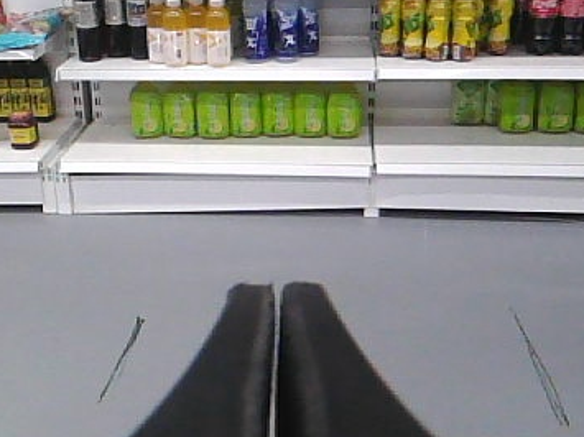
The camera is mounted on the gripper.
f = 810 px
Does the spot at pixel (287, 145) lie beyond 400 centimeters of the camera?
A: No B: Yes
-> A
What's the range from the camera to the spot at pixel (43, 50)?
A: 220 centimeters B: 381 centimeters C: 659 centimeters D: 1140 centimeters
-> A
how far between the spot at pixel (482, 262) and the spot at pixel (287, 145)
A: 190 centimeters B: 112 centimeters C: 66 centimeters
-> C
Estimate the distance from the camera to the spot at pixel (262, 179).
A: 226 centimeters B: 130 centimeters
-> A
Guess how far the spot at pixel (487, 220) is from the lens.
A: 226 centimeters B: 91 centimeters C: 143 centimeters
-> A
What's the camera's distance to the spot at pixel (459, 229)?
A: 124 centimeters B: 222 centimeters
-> B
